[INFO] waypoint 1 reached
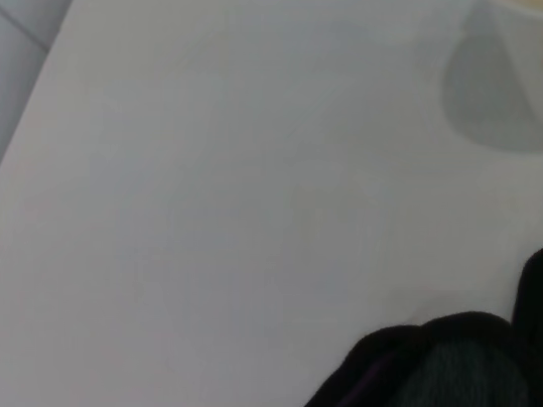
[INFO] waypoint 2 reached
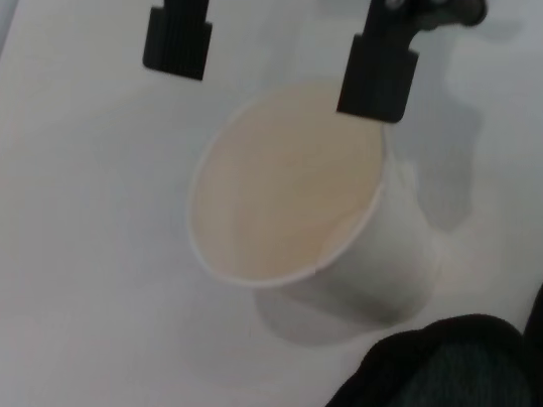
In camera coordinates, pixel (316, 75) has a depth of 31 cm.
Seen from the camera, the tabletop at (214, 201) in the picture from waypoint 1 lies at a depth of 28 cm.
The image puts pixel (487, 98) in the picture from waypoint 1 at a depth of 24 cm.
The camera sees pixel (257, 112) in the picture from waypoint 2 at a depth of 20 cm.
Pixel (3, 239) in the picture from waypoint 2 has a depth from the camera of 39 cm.
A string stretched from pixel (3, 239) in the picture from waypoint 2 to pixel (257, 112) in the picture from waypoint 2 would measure 26 cm.
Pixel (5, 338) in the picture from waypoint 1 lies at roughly 30 cm from the camera.
